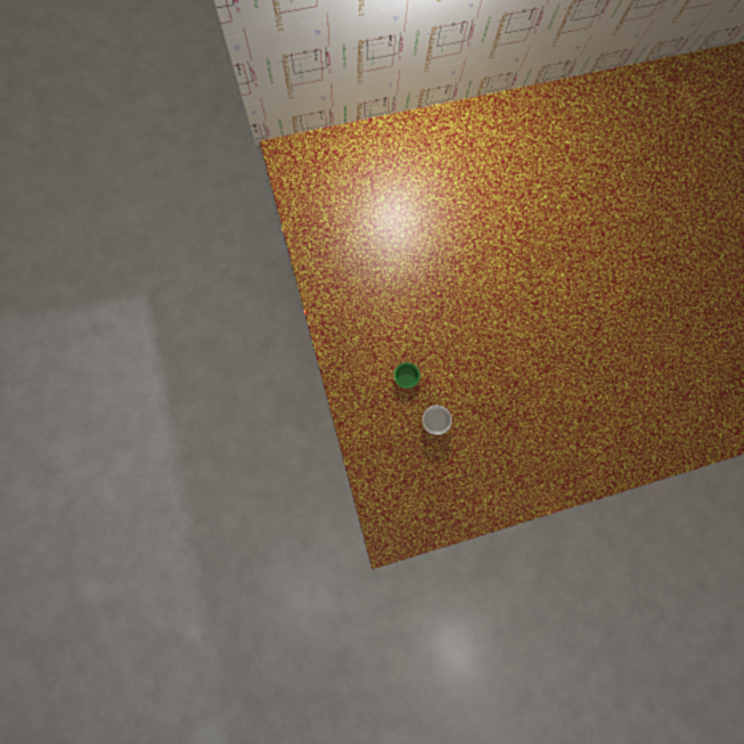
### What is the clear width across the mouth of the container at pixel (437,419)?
2.2 inches.

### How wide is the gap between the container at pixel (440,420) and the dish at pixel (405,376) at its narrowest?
2.1 inches.

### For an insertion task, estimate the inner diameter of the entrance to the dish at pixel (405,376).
1.8 inches.

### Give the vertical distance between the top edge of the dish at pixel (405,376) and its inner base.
0.5 inches.

